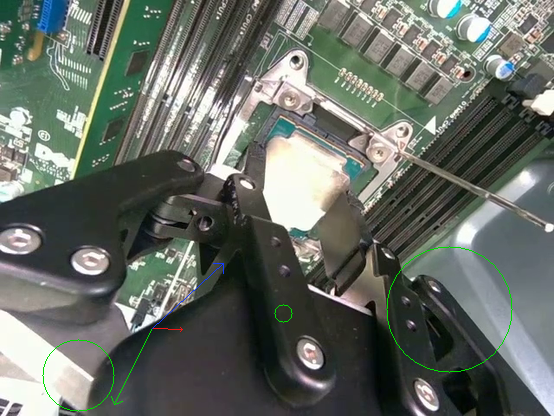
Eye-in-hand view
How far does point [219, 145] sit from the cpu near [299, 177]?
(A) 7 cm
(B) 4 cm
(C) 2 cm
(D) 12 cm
B
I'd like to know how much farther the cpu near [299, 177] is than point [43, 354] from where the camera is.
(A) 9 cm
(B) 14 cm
A
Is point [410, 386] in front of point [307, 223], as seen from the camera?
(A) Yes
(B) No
A
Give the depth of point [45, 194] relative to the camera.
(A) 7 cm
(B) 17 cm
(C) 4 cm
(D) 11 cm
A
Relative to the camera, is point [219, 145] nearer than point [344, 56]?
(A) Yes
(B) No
B
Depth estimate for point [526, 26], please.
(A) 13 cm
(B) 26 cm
A
